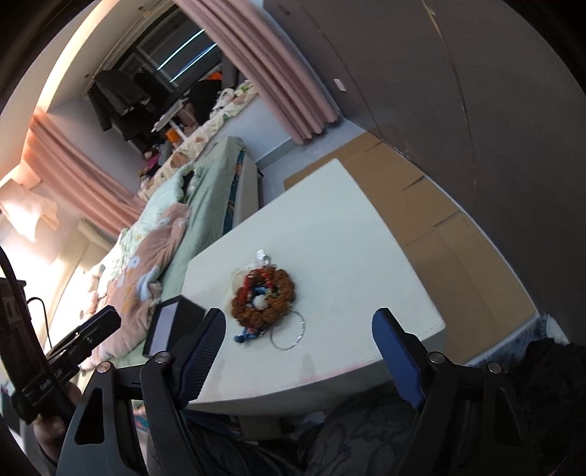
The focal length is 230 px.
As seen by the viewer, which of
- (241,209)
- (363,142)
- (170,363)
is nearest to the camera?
(170,363)

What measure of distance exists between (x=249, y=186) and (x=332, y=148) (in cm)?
60.8

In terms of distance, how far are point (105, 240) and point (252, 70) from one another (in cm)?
233.1

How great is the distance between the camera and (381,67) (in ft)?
1.77

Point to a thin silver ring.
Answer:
(289, 331)

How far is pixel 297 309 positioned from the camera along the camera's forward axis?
0.27 meters

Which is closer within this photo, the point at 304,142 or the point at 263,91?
the point at 263,91

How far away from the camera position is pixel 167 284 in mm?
568

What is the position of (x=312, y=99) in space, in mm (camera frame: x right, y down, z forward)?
(117, -1131, 1394)

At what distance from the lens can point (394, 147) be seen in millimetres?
999

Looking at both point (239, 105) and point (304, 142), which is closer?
point (239, 105)

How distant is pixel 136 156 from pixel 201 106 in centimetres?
119.5

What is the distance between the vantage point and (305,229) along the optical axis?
1.130 feet

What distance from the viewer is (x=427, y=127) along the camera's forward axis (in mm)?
564

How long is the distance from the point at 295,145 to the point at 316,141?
0.21m

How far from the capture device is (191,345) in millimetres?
78

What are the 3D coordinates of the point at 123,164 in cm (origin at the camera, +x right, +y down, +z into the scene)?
(-190.9, -96.9, 181.4)

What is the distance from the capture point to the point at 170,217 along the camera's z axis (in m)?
0.80
